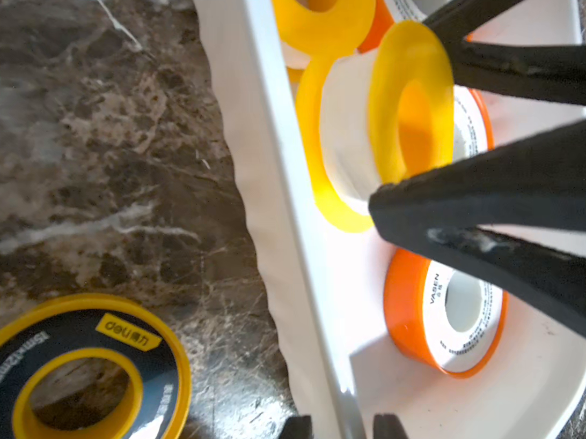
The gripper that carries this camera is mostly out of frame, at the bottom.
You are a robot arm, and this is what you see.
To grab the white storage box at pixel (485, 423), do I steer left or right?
Going by the photo, right.

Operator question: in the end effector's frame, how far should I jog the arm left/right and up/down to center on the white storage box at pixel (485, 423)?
The gripper should go 64 mm to the right and 55 mm down.

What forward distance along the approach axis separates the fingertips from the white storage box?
Roughly 42 mm ahead of the tips.

